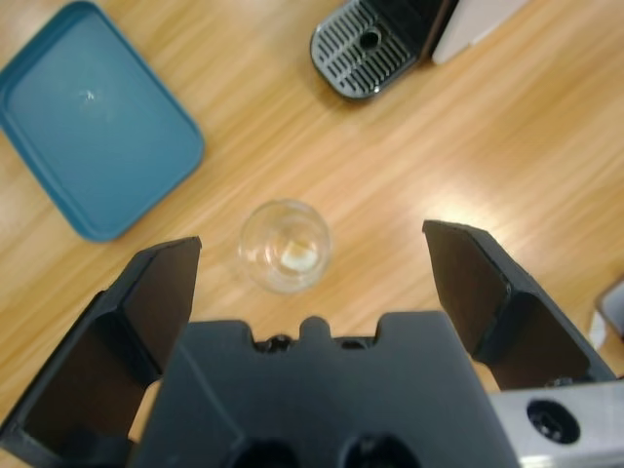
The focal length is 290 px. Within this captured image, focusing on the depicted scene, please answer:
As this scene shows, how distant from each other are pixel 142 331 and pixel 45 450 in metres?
0.033

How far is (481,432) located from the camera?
0.131 feet

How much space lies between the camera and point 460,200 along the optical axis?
284 mm

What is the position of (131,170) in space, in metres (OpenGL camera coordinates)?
(-0.195, 0.086, -0.302)

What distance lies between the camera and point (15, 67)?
0.301 meters

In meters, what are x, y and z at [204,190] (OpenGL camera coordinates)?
(-0.118, 0.064, -0.300)

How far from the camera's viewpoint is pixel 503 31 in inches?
10.96

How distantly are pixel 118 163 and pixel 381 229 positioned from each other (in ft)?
0.926

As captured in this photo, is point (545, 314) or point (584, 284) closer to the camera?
point (545, 314)

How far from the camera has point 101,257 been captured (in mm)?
307

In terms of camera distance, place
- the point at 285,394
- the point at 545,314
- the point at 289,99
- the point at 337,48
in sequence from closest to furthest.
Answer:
the point at 285,394 < the point at 545,314 < the point at 337,48 < the point at 289,99

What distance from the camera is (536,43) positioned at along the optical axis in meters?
0.276

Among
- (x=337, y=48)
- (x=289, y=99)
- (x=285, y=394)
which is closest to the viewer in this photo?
(x=285, y=394)

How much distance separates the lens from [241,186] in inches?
11.70

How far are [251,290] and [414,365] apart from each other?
265 millimetres

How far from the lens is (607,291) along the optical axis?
0.275m

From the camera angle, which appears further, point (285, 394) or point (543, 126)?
point (543, 126)

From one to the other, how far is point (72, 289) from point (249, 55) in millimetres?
310

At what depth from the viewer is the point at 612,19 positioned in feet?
0.888

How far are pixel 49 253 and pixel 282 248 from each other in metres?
0.256

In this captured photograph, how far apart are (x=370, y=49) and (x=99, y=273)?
0.351m

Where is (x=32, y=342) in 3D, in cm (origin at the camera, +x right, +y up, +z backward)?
(-31.8, -10.0, -31.4)

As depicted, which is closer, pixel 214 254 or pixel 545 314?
pixel 545 314
